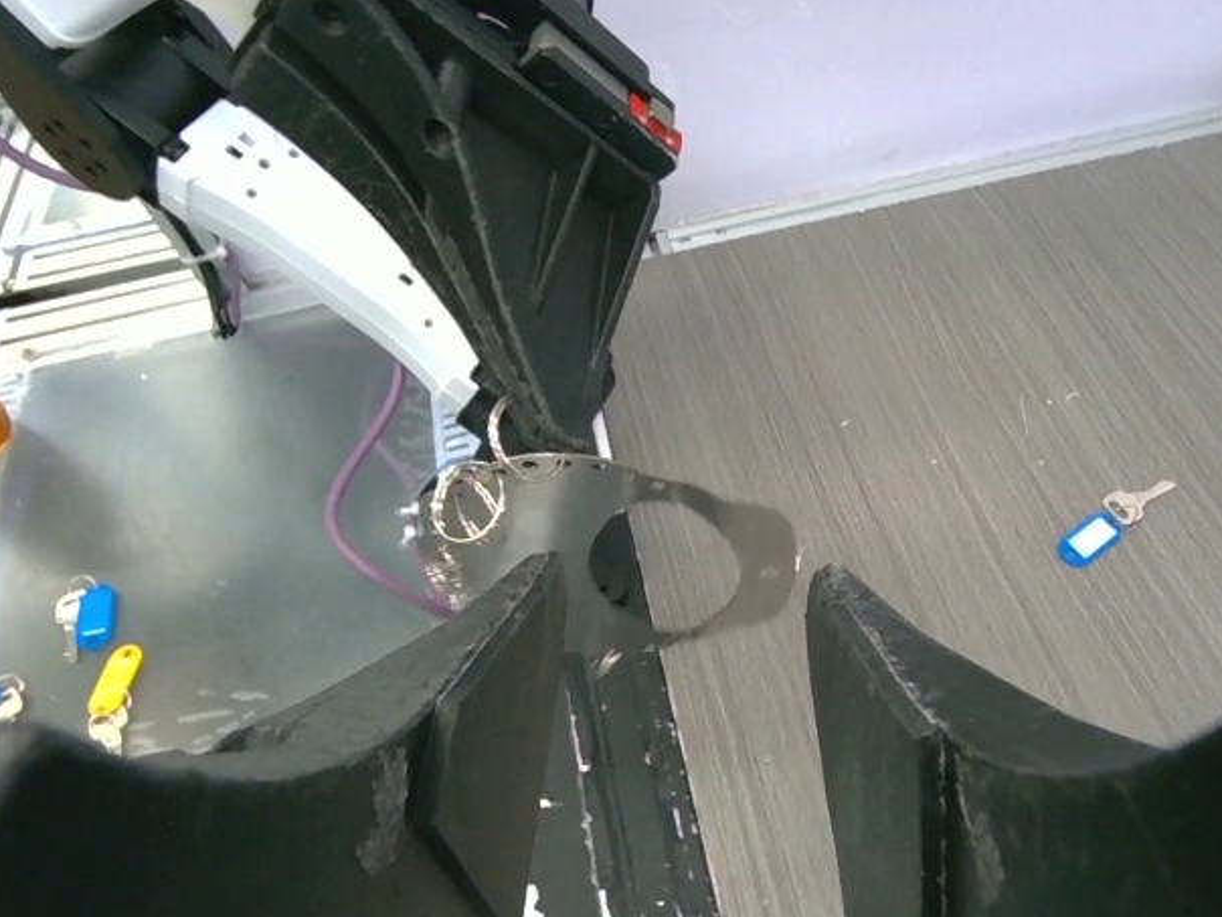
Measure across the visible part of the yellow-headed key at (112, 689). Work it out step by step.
Real span ~ 4.8 cm
Edges: (101, 716), (134, 644)
Span in pixels = sqrt((134 - 101)**2 + (716 - 644)**2) = 79 px
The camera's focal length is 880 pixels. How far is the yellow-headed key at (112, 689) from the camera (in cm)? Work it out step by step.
Depth = focal length * real span / span in pixels = 880 * 4.8 / 79 = 53.5 cm
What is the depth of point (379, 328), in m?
0.485
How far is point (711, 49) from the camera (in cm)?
71.0
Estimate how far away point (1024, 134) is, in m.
0.852
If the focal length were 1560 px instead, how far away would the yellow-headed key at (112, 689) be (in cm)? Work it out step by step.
Depth = focal length * real span / span in pixels = 1560 * 4.8 / 79 = 94.8 cm
